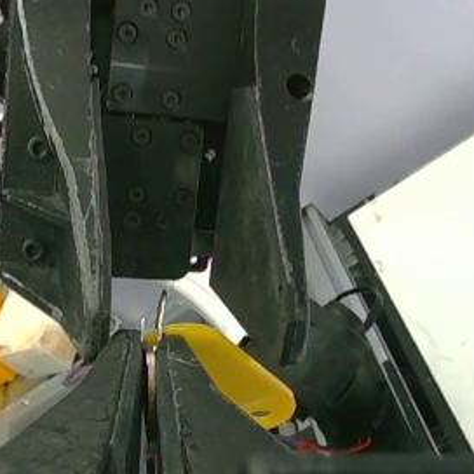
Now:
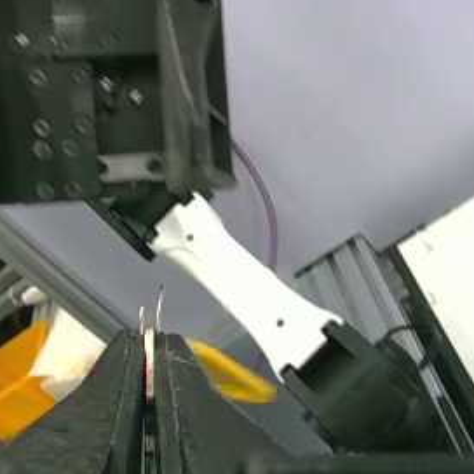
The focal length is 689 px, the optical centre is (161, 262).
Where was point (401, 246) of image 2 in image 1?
[351, 216]
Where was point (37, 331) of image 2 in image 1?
out of view
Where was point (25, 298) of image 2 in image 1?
out of view
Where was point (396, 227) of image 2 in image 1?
[345, 199]
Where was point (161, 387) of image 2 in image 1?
on the gripper
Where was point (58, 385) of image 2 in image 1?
[14, 355]
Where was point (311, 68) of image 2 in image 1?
hidden
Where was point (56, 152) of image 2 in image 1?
moved
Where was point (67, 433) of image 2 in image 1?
on the gripper
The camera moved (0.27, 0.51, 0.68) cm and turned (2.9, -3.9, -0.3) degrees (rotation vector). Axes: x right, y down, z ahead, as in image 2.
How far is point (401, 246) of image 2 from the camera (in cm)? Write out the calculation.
In image 1: (351, 216)
Lens distortion: small
With the camera's turn undone = (351, 216) rotated by (-2.9, 3.9, 0.3) degrees = (402, 251)
Shift in y = 251 - 246 = 5 px, too small to triangulate
Depth by eye ≈ 74.3 cm
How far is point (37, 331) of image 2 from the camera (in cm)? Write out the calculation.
In image 1: out of view, so can't triangulate
Depth by eye ≈ 103.8 cm
